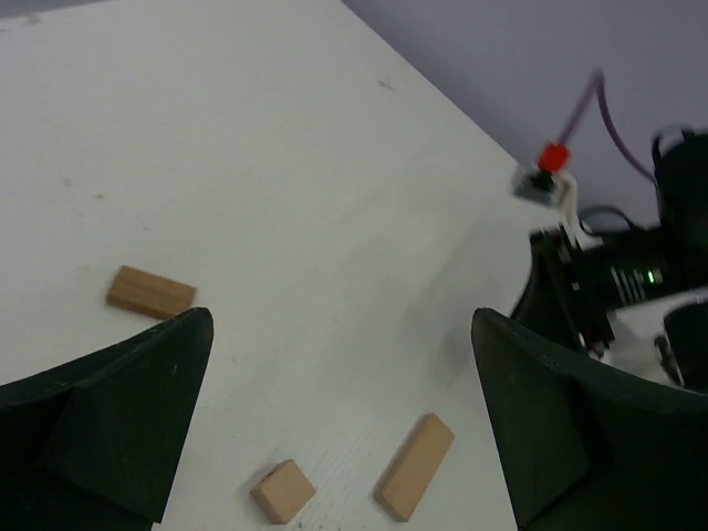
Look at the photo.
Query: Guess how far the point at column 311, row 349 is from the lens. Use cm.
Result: 39.0 centimetres.
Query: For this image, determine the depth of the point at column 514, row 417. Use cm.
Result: 11.2 centimetres.
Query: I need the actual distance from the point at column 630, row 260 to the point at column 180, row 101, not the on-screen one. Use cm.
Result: 46.0 centimetres.
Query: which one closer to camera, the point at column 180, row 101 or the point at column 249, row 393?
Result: The point at column 249, row 393.
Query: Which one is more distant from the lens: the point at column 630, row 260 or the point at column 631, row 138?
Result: The point at column 631, row 138.
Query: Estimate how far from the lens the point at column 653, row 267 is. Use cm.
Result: 32.0 centimetres.
